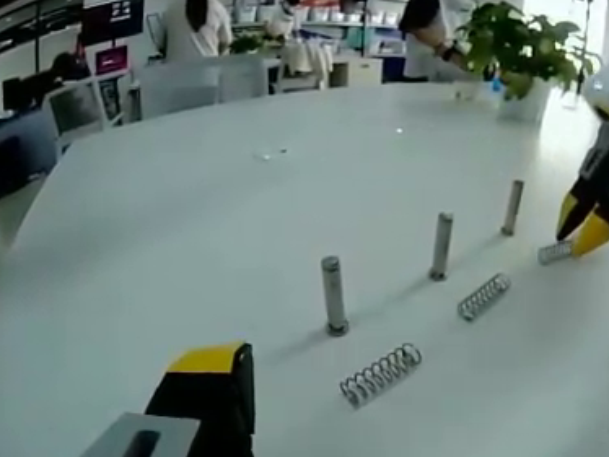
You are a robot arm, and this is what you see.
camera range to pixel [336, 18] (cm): 359.0
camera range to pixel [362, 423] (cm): 17.0
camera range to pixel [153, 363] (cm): 21.3
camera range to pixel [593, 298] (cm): 21.0
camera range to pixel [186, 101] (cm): 103.8
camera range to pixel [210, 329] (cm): 24.3
